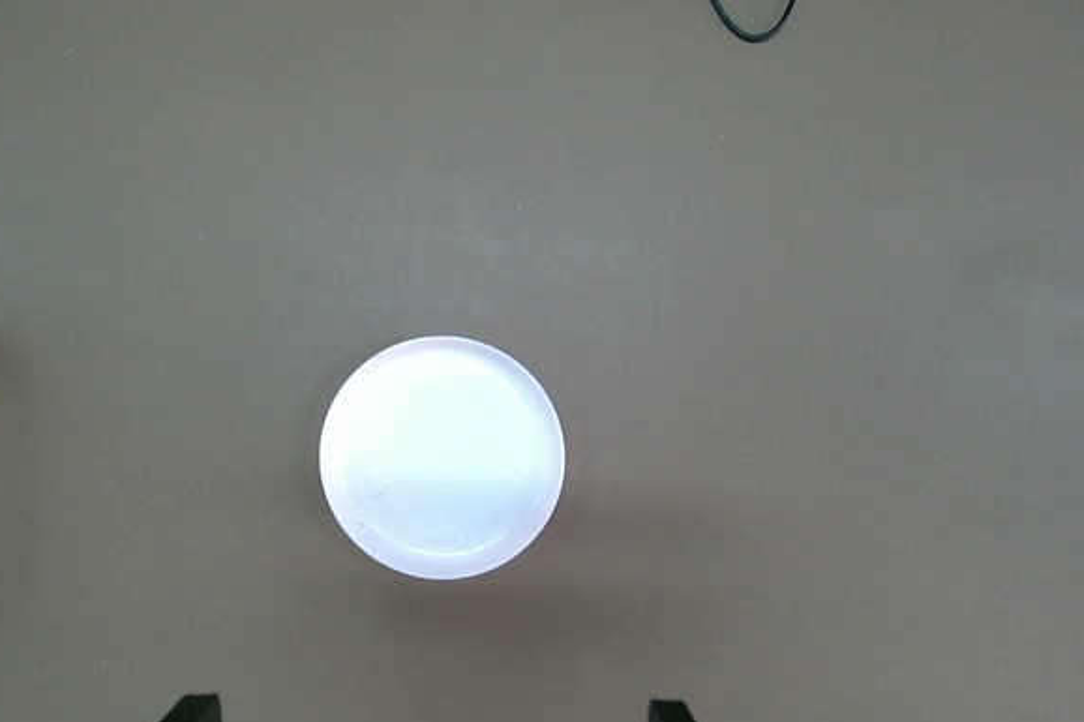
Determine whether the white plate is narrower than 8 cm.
No.
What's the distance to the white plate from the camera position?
About 56.4 cm from the camera.
